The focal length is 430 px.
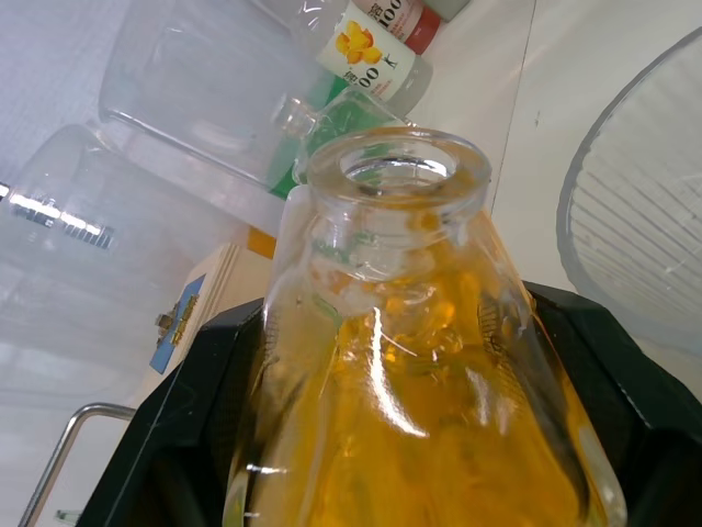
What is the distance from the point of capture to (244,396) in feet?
0.234

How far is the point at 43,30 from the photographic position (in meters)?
0.452

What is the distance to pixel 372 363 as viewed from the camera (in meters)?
0.076

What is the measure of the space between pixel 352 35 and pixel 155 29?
174 millimetres

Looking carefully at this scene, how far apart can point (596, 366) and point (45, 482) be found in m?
0.276

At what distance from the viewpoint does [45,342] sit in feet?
1.090

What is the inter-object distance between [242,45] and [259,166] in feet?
0.370

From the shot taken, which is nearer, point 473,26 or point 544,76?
point 544,76

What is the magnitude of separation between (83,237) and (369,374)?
1.099 feet

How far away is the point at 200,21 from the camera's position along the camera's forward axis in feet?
1.289

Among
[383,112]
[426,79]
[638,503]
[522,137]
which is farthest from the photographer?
[426,79]

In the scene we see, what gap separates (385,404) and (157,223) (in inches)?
13.32

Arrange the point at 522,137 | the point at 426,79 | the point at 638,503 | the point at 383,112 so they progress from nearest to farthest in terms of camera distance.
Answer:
the point at 638,503 < the point at 522,137 < the point at 383,112 < the point at 426,79

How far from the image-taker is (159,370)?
0.804ft

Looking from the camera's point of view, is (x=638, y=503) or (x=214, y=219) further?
(x=214, y=219)

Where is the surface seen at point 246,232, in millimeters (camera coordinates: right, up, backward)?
(-96, 27, -401)

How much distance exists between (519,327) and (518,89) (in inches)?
10.73

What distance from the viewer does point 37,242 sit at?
32.1 cm

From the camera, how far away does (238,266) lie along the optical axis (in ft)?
0.775

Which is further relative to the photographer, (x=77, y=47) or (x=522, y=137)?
(x=77, y=47)

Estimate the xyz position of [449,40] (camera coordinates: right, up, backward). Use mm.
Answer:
(100, 222, -430)

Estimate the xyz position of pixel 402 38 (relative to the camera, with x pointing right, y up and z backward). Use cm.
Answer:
(5.7, 24.0, -46.3)

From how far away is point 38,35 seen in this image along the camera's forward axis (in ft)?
1.478
